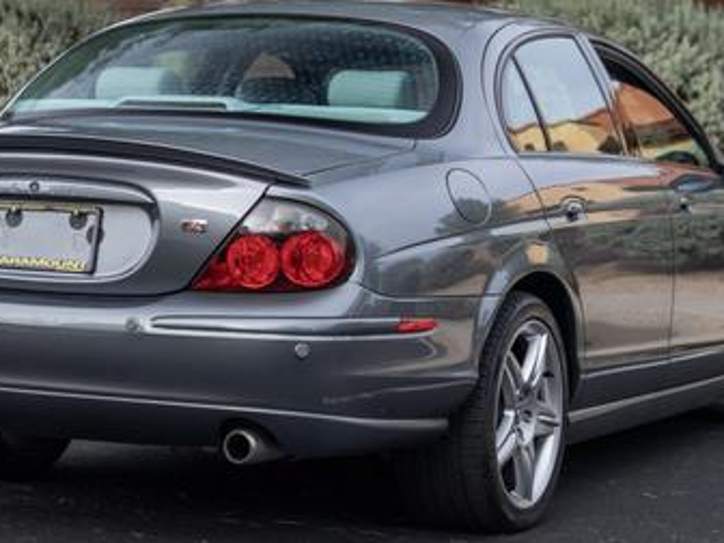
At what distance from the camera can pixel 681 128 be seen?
8.35 metres

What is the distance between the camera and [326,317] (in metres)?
5.70

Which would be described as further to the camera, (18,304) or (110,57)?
(110,57)

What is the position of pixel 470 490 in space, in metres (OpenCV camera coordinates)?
(0.31, 0.63, 6.24)

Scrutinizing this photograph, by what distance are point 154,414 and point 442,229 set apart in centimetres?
97

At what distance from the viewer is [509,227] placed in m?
6.38

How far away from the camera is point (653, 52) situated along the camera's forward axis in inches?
589

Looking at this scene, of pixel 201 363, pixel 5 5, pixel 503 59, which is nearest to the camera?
pixel 201 363

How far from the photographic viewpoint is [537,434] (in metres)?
6.59

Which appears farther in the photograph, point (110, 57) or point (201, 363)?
point (110, 57)

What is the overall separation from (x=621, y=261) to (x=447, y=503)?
1.25 m

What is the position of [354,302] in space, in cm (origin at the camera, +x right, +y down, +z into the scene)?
(-2, 8, 575)

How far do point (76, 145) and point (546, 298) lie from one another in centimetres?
163

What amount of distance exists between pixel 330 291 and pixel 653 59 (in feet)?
31.2

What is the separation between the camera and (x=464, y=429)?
20.3 ft

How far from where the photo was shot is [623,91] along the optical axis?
7.84 meters

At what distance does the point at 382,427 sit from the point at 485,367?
1.54 ft

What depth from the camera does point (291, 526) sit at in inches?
256

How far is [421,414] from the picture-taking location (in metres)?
5.98

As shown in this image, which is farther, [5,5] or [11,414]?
[5,5]

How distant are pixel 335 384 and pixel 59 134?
111cm

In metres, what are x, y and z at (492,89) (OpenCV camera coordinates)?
(0.40, -0.56, 6.69)

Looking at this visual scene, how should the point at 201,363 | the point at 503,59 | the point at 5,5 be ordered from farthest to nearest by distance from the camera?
the point at 5,5 > the point at 503,59 > the point at 201,363
